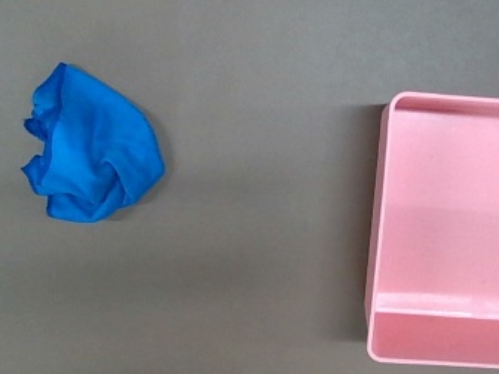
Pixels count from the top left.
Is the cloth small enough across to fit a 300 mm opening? Yep.
